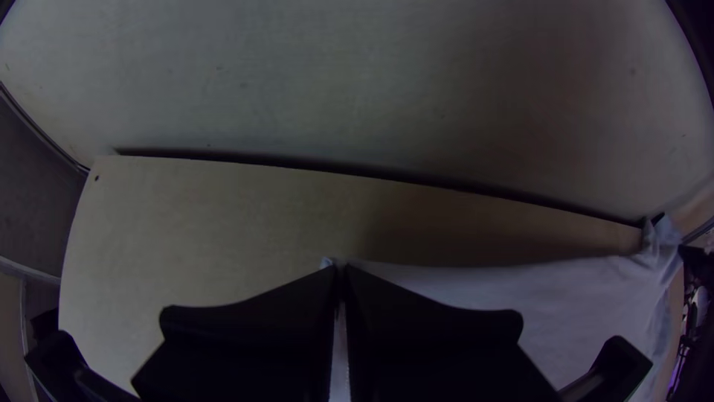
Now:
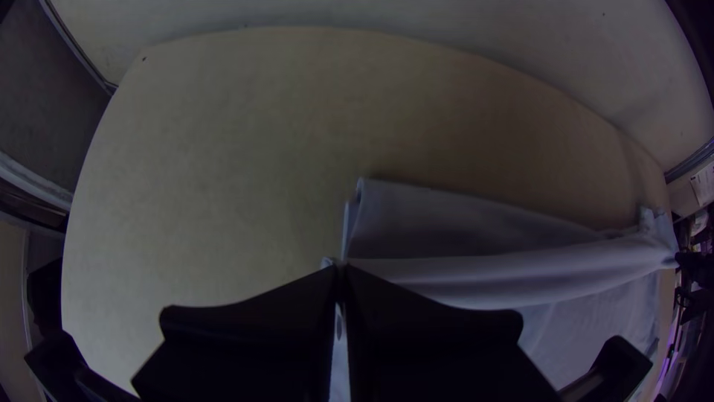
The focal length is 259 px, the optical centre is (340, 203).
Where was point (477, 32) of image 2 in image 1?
[537, 166]
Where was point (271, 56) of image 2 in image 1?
[232, 235]
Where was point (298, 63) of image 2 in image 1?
[270, 260]
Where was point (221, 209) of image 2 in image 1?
out of view
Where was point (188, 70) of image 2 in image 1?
[136, 229]
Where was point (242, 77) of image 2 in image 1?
[197, 272]
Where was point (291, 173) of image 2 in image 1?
out of view
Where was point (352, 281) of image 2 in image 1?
on the gripper
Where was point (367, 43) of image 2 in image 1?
[376, 210]
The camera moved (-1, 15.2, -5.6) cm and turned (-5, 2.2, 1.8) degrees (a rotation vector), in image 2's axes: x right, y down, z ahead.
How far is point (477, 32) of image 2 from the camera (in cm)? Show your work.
Same point in image 1: (537, 166)
Lens distortion: too large to triangulate
Depth ≈ 22.0 cm
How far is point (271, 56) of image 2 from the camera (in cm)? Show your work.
Same point in image 1: (232, 235)
Lens distortion: too large to triangulate
Depth ≈ 21.3 cm
